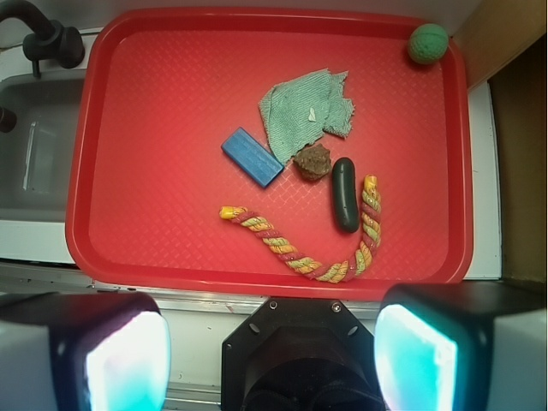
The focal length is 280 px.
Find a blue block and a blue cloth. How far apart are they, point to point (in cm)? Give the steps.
Blue block: at (253, 157), depth: about 28.5 cm
Blue cloth: at (301, 113), depth: about 28.9 cm
Offset across the image: about 6.8 cm
Depth offset = 28.9 - 28.5 = 0.4 cm
Distance = sqrt(offset across the image^2 + depth offset^2) = sqrt(6.8^2 + 0.4^2) = 6.8 cm
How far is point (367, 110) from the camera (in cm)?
29.8
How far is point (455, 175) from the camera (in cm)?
28.4
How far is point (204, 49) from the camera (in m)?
0.31
